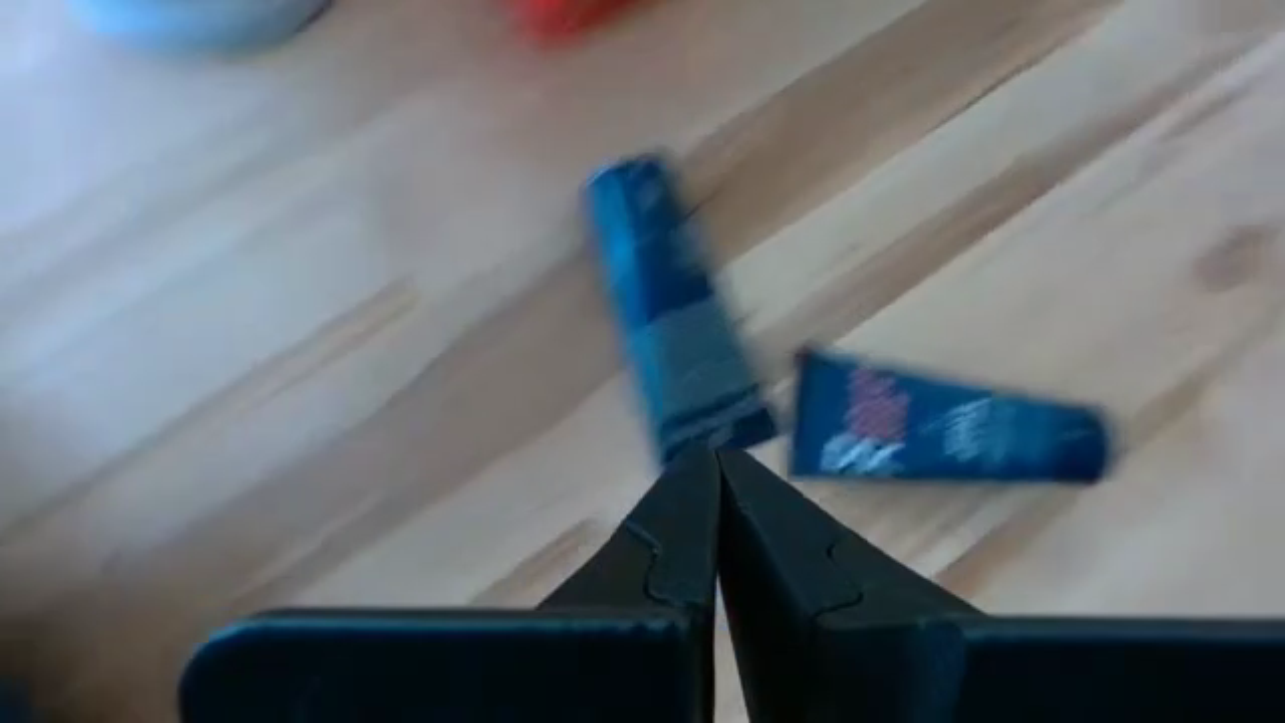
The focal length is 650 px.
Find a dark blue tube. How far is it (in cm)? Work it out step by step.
Pixel: (894, 424)
Edges: (795, 411), (1109, 437)
Size in the image = sqrt((1109 - 795)^2 + (437 - 411)^2) = 315 px
Actual size ≈ 11.3 cm
Depth = focal length * actual size / size in the image = 650 * 11.3 / 315 = 23.3 cm
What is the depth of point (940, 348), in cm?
24.9
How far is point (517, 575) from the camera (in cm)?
21.6
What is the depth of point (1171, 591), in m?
0.26
